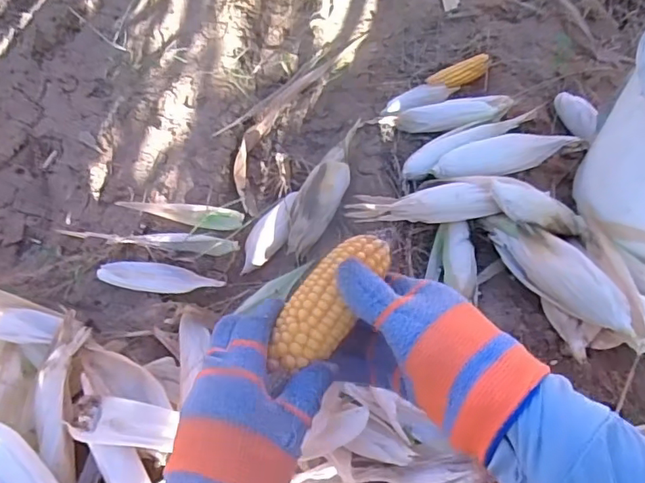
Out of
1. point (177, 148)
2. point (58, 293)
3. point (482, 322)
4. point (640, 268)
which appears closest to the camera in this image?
point (482, 322)

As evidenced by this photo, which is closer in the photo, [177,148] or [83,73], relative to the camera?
[177,148]

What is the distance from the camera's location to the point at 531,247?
770 mm

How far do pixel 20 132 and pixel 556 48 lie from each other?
3.660 ft

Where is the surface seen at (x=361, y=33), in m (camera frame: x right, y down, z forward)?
(0.088, -0.468, 1.187)

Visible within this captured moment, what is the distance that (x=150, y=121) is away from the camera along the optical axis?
3.528ft

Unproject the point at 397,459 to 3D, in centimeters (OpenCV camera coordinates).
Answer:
(9.3, 27.0, 65.2)

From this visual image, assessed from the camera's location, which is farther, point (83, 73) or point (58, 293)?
point (83, 73)

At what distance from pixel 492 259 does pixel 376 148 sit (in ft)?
1.023

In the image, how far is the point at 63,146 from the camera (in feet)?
3.515

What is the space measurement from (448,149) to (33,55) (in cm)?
95.2

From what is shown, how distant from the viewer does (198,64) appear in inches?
45.25

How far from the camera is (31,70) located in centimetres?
116.5

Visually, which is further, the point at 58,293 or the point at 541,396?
the point at 58,293

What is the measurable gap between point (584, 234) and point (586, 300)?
166 mm

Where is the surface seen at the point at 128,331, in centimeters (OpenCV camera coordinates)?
(-29.5, 13.6, 80.0)

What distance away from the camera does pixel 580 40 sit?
1100 mm

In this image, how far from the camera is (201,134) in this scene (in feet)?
3.433

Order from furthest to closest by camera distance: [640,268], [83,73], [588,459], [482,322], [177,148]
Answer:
[83,73]
[177,148]
[640,268]
[482,322]
[588,459]

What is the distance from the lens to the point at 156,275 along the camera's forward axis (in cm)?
85.9

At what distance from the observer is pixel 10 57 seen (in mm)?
1198

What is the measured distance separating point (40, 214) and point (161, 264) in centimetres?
30.5

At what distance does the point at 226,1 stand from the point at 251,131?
39.2cm
